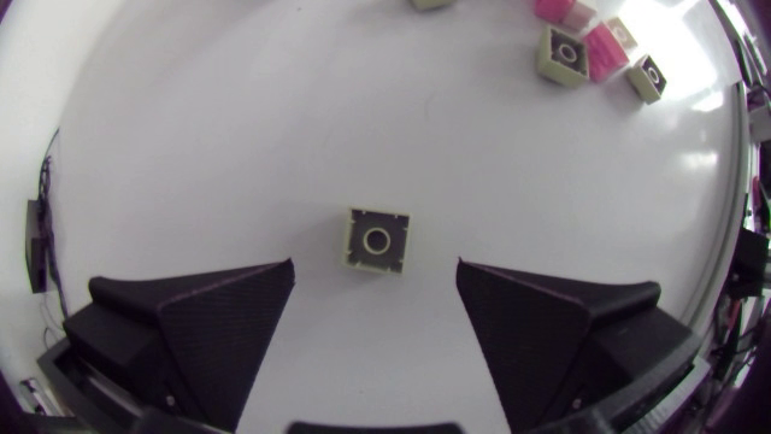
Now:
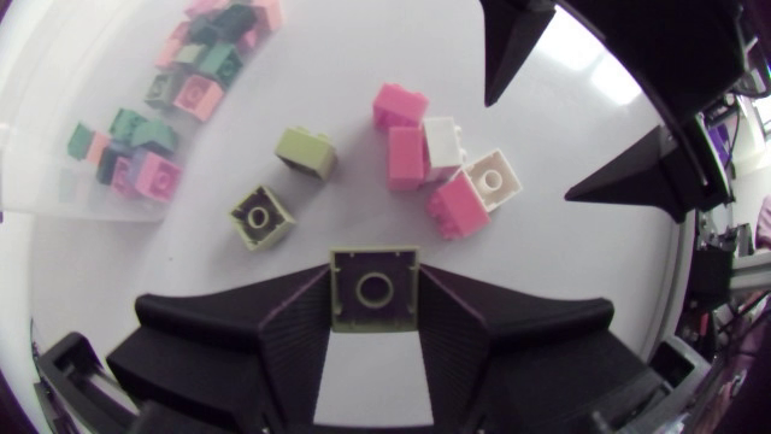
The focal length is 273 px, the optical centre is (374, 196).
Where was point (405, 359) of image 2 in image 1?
[530, 151]
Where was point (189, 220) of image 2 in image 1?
out of view
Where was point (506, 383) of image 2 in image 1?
on the gripper
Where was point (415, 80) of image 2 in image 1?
out of view
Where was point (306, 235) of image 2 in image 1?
[462, 14]
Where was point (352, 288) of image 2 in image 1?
moved
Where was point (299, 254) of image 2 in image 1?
[452, 24]
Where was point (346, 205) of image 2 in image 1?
[501, 9]
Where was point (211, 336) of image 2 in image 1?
on the gripper
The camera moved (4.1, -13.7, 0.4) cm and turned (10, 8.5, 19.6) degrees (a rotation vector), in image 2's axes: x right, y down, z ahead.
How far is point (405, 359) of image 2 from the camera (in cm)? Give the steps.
Match in image 1: (530, 151)
Lens distortion: too large to triangulate
Estimated depth ≈ 15.9 cm
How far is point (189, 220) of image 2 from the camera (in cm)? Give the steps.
Match in image 1: out of view, so can't triangulate
Estimated depth ≈ 18.3 cm
